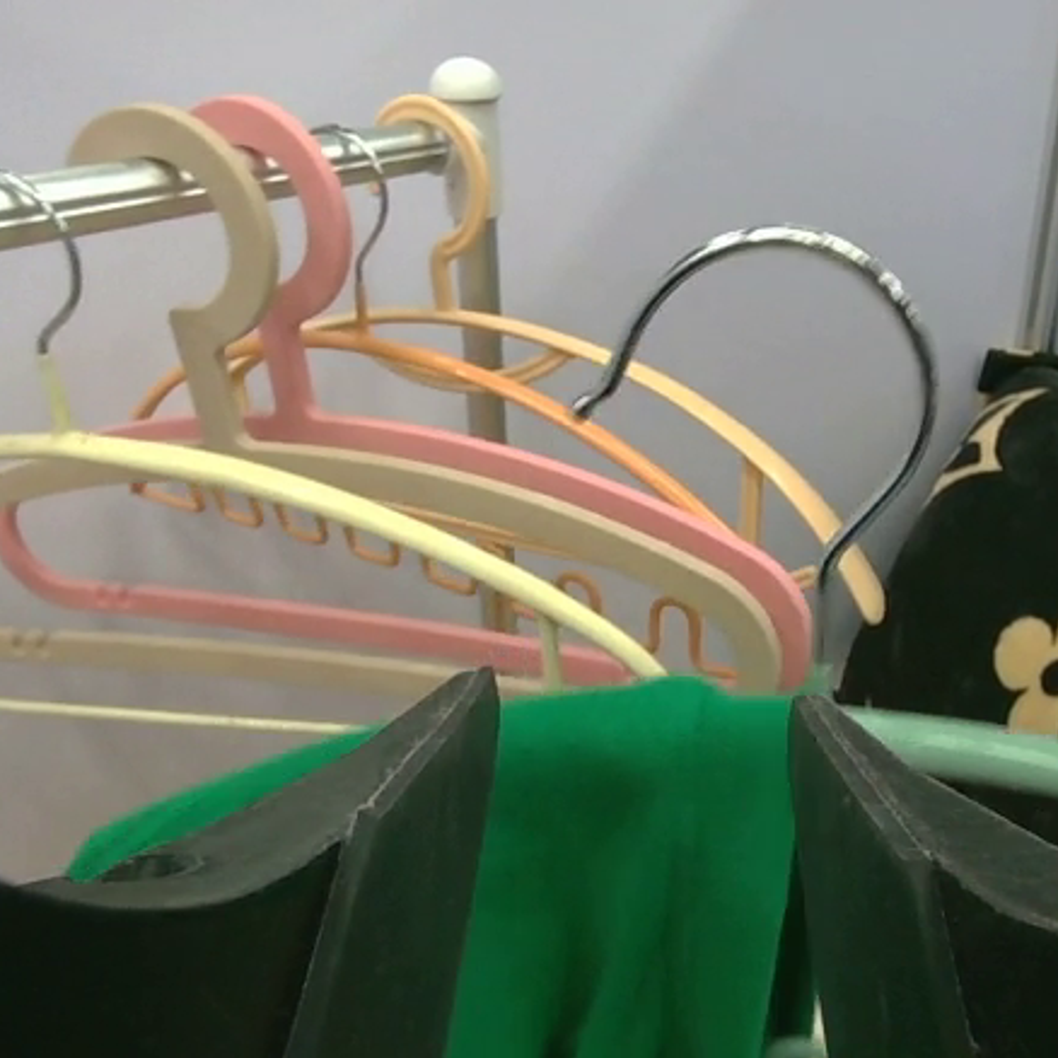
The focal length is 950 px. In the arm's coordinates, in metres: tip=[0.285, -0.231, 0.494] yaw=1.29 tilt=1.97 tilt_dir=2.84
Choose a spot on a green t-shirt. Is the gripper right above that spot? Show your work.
Green t-shirt: at (621, 952)
Spot straight below the gripper: (651, 934)
Gap right in the picture ≈ -0.005 m
Gap up in the picture ≈ 0.001 m
Picture right, in the arm's axes = (cos(yaw), sin(yaw)) = (cos(1.29), sin(1.29)) = (0.277, 0.961)
Picture up, in the arm's axes = (-sin(yaw), cos(yaw)) = (-0.961, 0.277)
Move = gap right × picture right + gap up × picture up = -0.005 × (0.277, 0.961) + 0.001 × (-0.961, 0.277) = (-0.002, -0.005) m
Target = tip + move = (0.285, -0.231) + (-0.002, -0.005) = (0.283, -0.236) m
Distance to move = √((-0.002)² + (-0.005)²) = 0.005 m
Lined up (within 0.02 m)? 0.005 < 0.02, so yes
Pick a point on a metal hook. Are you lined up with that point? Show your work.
Metal hook: at (10, 182)
Spot straight below the gripper: (651, 934)
Gap right in the picture ≈ -0.186 m
Gap up in the picture ≈ 0.170 m
Picture right, in the arm's axes = (cos(yaw), sin(yaw)) = (cos(1.29), sin(1.29)) = (0.277, 0.961)
Picture up, in the arm's axes = (-sin(yaw), cos(yaw)) = (-0.961, 0.277)
Move = gap right × picture right + gap up × picture up = -0.186 × (0.277, 0.961) + 0.170 × (-0.961, 0.277) = (-0.215, -0.132) m
Target = tip + move = (0.285, -0.231) + (-0.215, -0.132) = (0.070, -0.363) m
Distance to move = √((-0.215)² + (-0.132)²) = 0.252 m
Lined up (within 0.02 m)? 0.252 ≥ 0.02, so no
